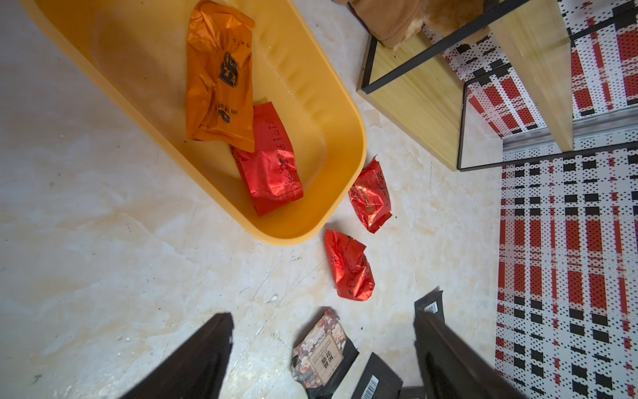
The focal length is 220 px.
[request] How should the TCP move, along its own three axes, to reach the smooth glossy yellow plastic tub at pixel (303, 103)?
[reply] 0.8 in to the left, 2.4 in up, 8.8 in forward.
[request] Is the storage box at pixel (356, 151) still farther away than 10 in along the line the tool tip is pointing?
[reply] Nope.
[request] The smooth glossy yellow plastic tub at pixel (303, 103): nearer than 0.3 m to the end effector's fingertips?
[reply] Yep.
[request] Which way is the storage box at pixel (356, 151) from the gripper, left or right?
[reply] right
